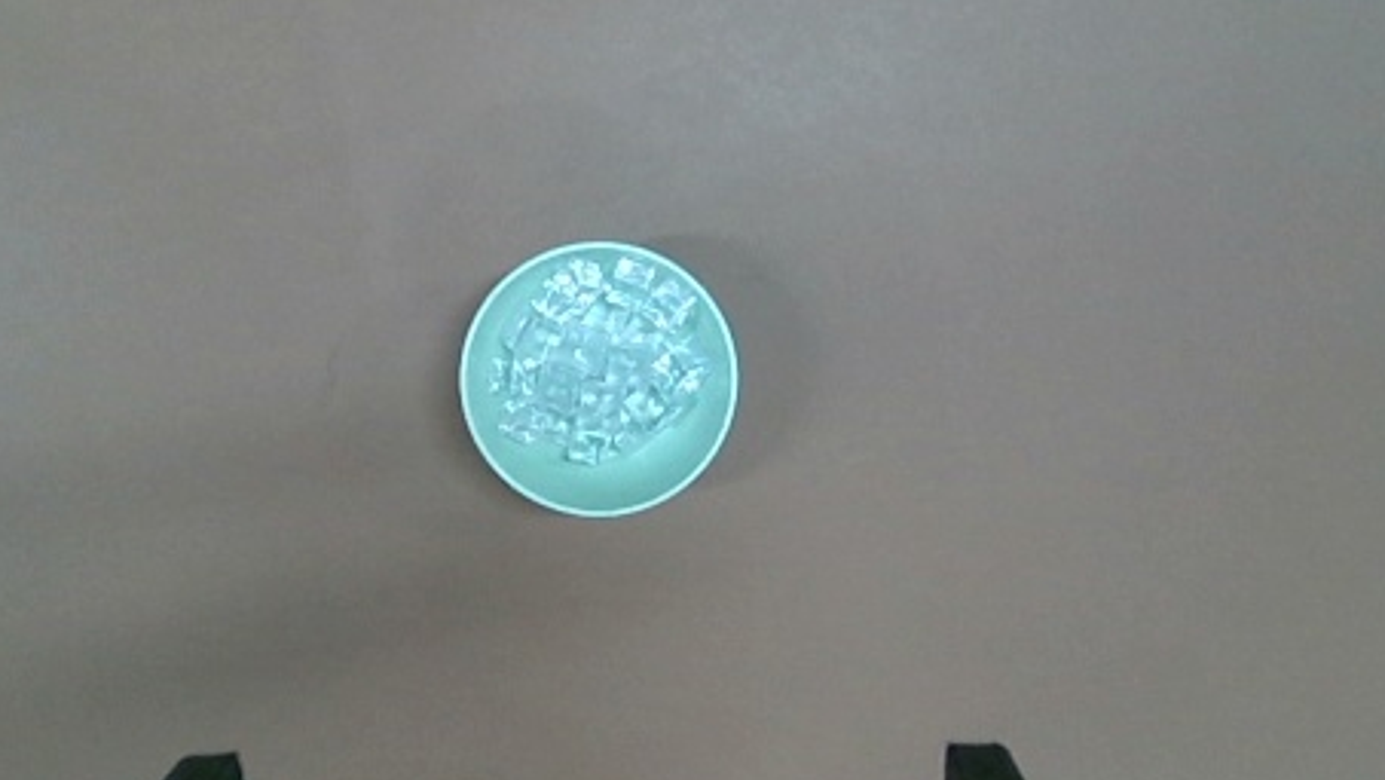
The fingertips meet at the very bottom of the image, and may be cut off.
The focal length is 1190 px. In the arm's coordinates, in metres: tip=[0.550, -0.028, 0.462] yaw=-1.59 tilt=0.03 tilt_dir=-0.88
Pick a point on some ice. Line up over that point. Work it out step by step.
Ice: at (600, 374)
Where the gripper would land: (625, 375)
Offset right in the picture: about -0.013 m
Offset up in the picture: about 0.000 m
Picture right, in the arm's axes = (cos(yaw), sin(yaw)) = (cos(-1.59), sin(-1.59)) = (-0.019, -1.000)
Picture up, in the arm's axes = (-sin(yaw), cos(yaw)) = (1.000, -0.019)
Move = offset right * picture right + offset up * picture up = -0.013 * (-0.019, -1.000) + 0.000 * (1.000, -0.019) = (0.000, 0.013) m
Target = tip + move = (0.550, -0.028) + (0.000, 0.013) = (0.550, -0.015) m
Length of the move = sqrt(0.000^2 + 0.013^2) = 0.013 m
Lined up to begin with (within 0.02 m)? 0.013 < 0.02, so yes
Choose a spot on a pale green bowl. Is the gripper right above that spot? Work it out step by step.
Pale green bowl: at (493, 454)
Where the gripper would land: (625, 375)
Offset right in the picture: about -0.065 m
Offset up in the picture: about -0.036 m
Picture right, in the arm's axes = (cos(yaw), sin(yaw)) = (cos(-1.59), sin(-1.59)) = (-0.019, -1.000)
Picture up, in the arm's axes = (-sin(yaw), cos(yaw)) = (1.000, -0.019)
Move = offset right * picture right + offset up * picture up = -0.065 * (-0.019, -1.000) + (-0.036) * (1.000, -0.019) = (-0.035, 0.066) m
Target = tip + move = (0.550, -0.028) + (-0.035, 0.066) = (0.515, 0.038) m
Length of the move = sqrt((-0.035)^2 + 0.066^2) = 0.075 m
Lined up (within 0.02 m)? 0.075 >= 0.02, so no
